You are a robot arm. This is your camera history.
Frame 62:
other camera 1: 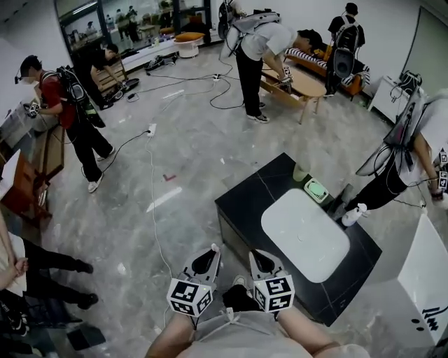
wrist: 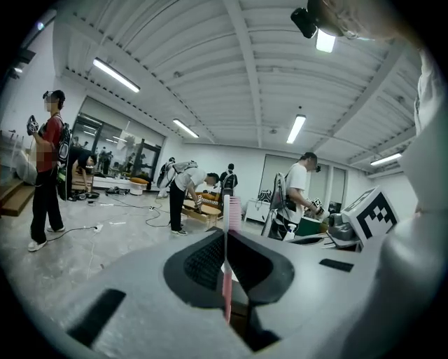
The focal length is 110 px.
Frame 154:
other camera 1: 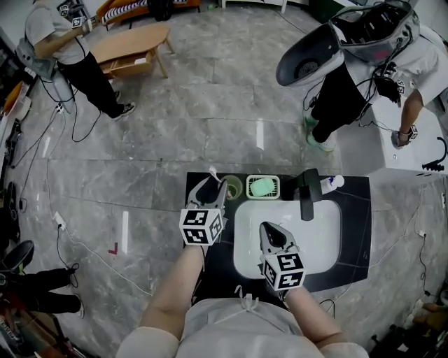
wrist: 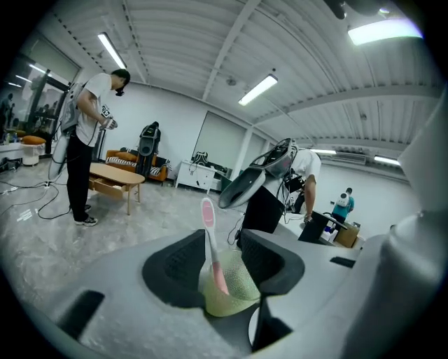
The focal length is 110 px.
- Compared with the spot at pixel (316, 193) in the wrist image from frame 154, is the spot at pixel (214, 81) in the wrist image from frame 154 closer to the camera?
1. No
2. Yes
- 2. Yes
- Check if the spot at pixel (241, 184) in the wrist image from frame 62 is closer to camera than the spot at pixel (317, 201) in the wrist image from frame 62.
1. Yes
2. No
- 2. No
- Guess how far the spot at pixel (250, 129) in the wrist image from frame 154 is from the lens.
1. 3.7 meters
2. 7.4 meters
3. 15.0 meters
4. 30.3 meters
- 1. 3.7 meters
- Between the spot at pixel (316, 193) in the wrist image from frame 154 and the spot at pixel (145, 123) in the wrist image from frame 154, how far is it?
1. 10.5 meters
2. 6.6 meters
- 2. 6.6 meters
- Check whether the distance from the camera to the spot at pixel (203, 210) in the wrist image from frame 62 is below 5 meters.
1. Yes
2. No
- 1. Yes
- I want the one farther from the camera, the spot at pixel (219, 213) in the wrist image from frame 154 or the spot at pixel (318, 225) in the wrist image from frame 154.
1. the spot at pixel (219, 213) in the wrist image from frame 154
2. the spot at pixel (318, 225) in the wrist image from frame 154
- 1. the spot at pixel (219, 213) in the wrist image from frame 154
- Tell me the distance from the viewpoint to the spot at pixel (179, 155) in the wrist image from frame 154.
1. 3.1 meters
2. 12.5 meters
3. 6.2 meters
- 1. 3.1 meters
